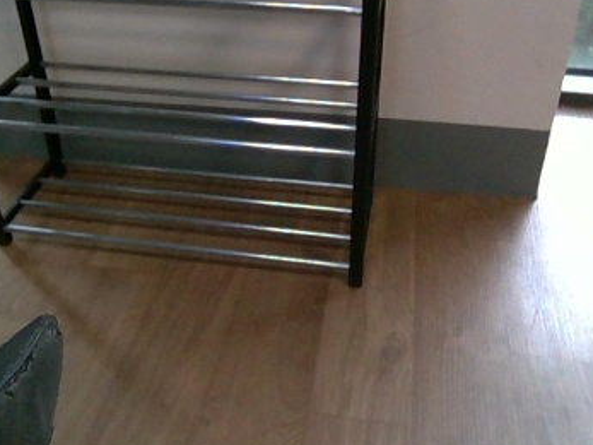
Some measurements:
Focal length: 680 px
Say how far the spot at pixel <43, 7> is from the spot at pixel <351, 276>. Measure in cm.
58.9
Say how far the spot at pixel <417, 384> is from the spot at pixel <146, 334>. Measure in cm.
32.0
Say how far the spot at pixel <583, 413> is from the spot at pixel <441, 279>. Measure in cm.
23.9
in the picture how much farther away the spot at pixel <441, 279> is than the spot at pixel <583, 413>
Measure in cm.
17.1
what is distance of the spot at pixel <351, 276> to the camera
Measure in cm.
87.4
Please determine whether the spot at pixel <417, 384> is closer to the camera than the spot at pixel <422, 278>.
yes
